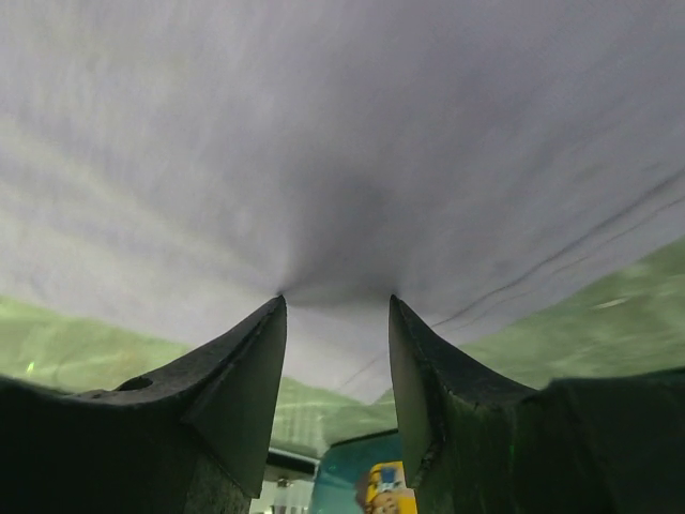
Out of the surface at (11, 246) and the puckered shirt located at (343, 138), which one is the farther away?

surface at (11, 246)

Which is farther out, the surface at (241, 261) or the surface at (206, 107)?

surface at (241, 261)

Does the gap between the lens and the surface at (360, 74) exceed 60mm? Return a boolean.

true

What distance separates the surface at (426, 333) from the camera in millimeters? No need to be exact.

108

